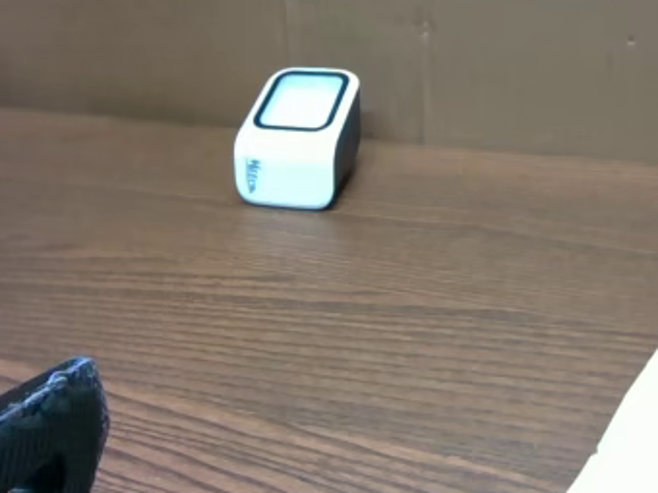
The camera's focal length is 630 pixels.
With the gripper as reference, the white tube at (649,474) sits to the right.
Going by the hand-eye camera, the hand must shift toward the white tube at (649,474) down.
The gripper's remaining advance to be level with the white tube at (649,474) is 0.108 m.
